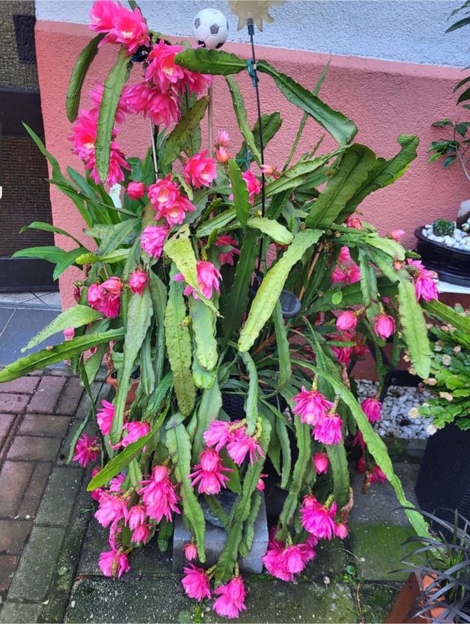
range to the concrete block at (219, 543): 149.0 centimeters
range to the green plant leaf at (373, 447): 133.6 centimeters
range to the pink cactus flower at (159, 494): 132.7 centimeters
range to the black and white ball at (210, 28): 125.6 centimeters
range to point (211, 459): 132.2 centimeters
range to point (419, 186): 204.7 centimeters
